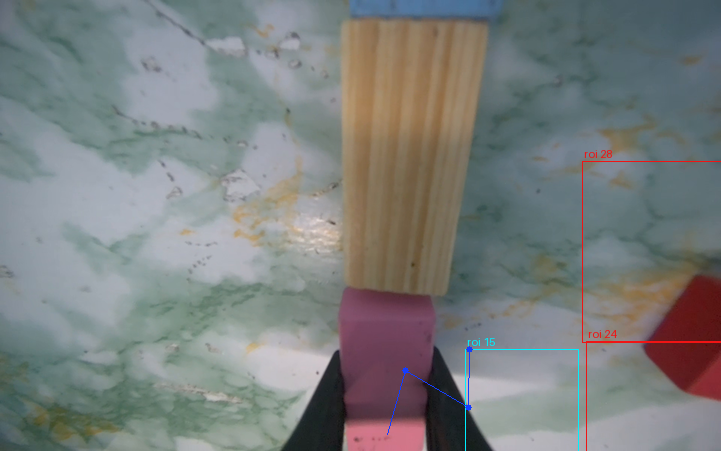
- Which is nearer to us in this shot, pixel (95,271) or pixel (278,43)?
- Pixel (278,43)
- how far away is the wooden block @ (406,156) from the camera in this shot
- 5.8 centimeters
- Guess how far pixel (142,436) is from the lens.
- 13.9 centimeters
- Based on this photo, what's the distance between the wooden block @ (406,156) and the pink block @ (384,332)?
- 4.6 centimeters
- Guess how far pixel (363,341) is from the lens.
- 7.4 centimeters
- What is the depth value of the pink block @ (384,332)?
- 7.3 centimeters
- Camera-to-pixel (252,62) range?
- 6.8 centimeters
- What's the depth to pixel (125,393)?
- 12.7 centimeters
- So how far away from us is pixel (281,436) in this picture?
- 12.5 centimeters
